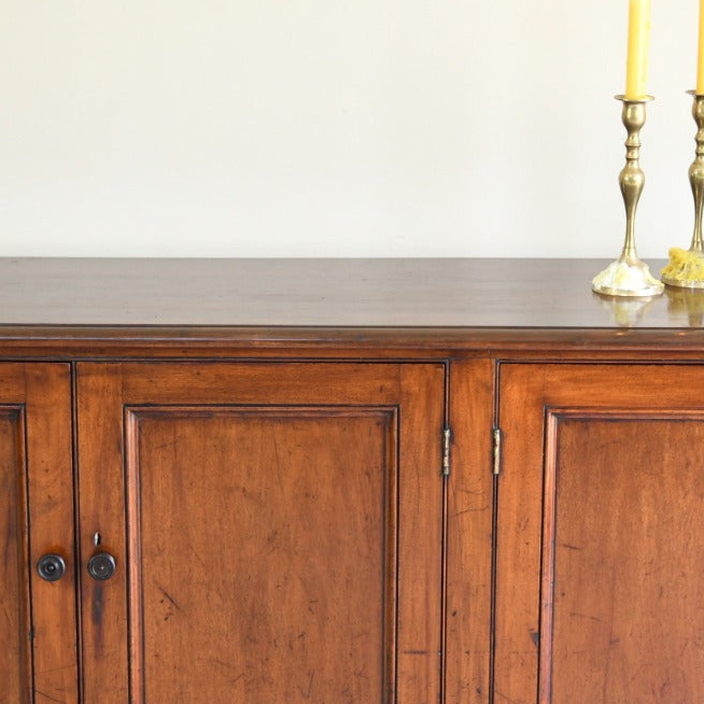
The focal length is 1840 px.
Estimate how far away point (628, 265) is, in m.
2.62
